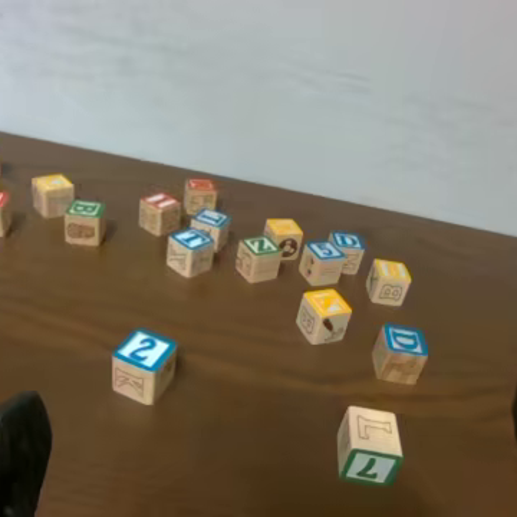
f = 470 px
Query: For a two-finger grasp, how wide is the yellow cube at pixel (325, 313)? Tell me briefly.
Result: Probably around 0.041 m.
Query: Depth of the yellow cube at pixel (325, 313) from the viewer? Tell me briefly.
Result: About 0.353 m.
